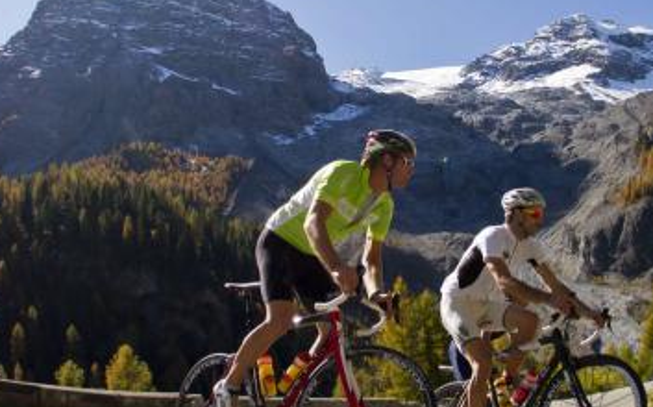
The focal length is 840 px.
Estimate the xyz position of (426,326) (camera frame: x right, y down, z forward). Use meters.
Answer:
(7.45, 8.80, 62.13)

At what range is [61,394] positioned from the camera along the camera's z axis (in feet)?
58.7

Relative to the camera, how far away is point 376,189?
6.14m

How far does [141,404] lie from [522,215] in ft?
46.2

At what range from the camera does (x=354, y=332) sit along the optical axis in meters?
6.30

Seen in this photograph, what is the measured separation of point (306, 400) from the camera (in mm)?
6295

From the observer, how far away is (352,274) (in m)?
5.60

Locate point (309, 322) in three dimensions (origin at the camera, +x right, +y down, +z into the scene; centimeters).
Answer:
(-9, 84, 624)

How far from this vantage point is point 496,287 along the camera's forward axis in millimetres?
6409

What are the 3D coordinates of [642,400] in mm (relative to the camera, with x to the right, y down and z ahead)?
(2216, 1365, 5853)

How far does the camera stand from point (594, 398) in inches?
240

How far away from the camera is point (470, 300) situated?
6.53 m

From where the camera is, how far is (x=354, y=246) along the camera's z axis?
7.38 meters
